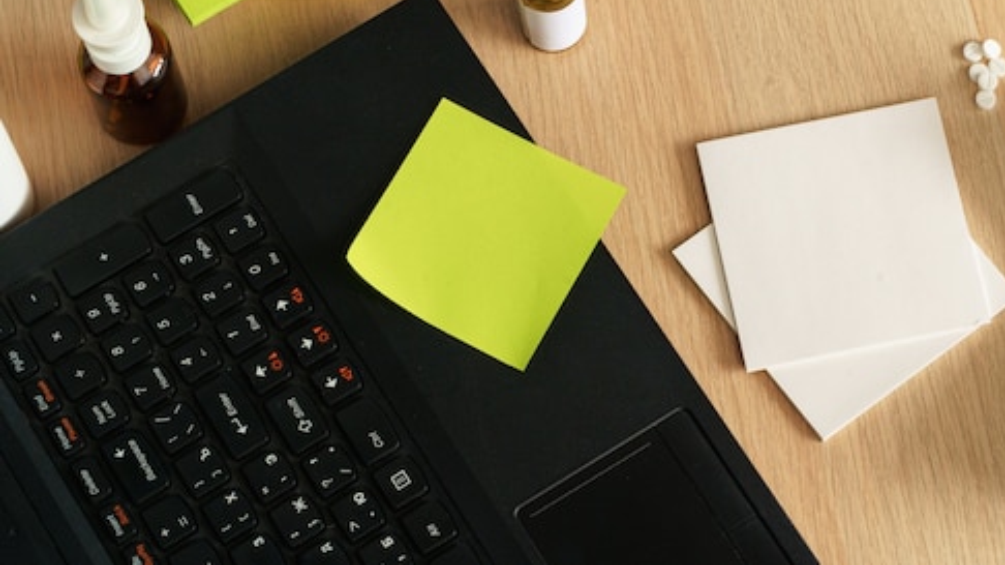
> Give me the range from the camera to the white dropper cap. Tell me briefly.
Estimated at 23.7in.
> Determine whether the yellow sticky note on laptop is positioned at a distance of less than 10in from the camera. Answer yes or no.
No.
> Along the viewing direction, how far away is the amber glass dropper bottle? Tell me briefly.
Looks like 24.1in.
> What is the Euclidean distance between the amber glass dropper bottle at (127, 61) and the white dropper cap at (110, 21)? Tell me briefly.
I get 0.6in.
